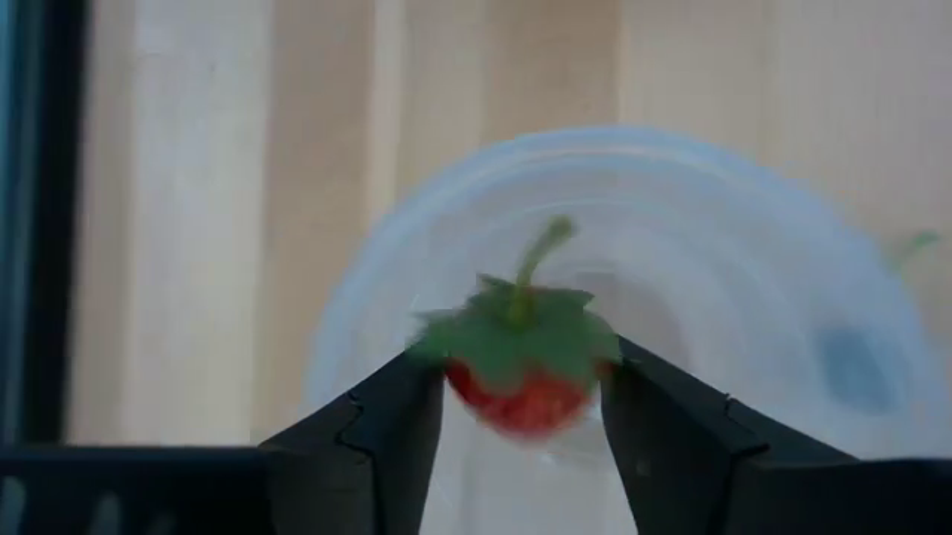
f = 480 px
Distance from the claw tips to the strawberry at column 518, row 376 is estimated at 2.0 centimetres.
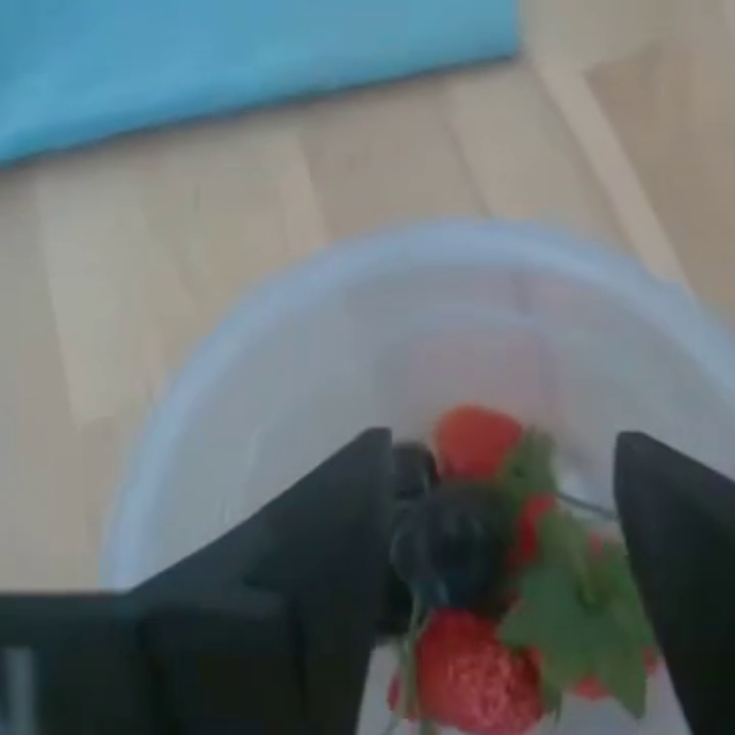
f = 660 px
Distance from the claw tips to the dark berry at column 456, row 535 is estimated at 3.6 centimetres.
